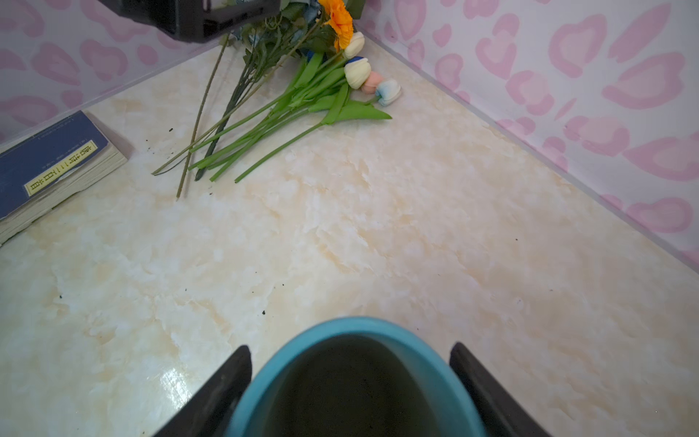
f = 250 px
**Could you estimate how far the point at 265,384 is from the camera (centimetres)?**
About 6.4 cm.

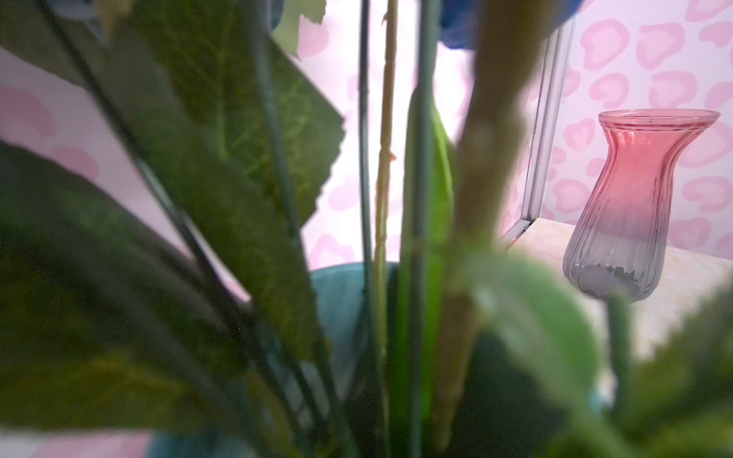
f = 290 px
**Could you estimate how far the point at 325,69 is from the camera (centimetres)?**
About 21.2 cm.

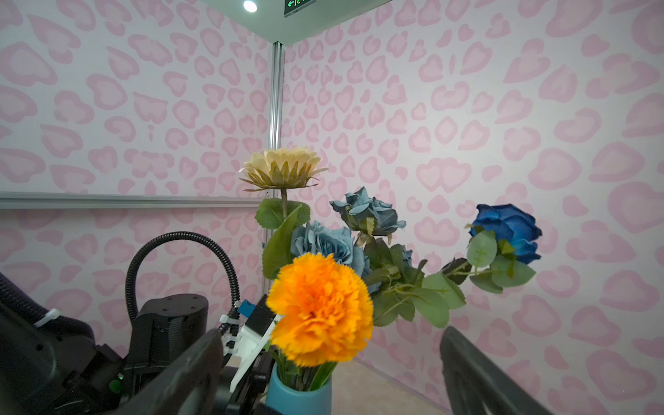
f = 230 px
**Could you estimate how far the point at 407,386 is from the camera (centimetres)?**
About 59.7 cm.

